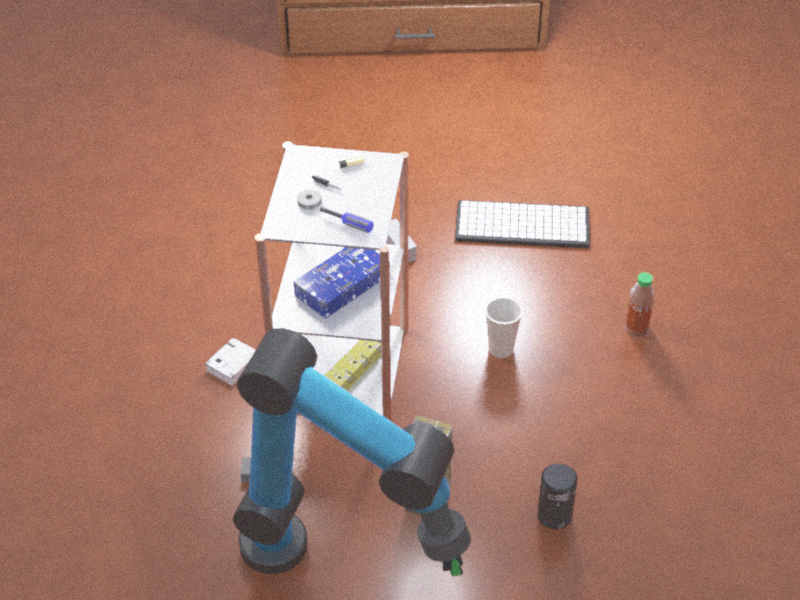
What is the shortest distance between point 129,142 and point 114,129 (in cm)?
6.7

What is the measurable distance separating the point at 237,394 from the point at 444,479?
69.2cm

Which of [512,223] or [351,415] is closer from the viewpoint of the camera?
[351,415]

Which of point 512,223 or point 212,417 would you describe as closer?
point 212,417

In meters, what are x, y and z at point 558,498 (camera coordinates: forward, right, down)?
(2.583, 0.287, 0.360)

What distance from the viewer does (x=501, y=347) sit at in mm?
2932

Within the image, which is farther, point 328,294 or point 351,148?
point 351,148

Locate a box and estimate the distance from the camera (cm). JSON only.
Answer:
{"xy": [338, 280], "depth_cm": 272.1}

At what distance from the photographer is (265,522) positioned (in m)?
2.484

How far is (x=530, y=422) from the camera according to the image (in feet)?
9.309

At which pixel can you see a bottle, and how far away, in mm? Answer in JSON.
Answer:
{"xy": [640, 306], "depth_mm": 2936}

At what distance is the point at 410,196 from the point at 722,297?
2.464 feet

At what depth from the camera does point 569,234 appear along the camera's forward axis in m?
3.204

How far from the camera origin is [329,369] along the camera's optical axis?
2.930 metres

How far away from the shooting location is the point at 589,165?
3394 mm

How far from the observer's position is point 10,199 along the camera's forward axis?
3.314 metres

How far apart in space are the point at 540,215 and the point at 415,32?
2.292ft

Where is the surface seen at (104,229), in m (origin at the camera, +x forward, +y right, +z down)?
(3.241, -0.672, -0.160)

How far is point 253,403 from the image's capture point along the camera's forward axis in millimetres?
2255
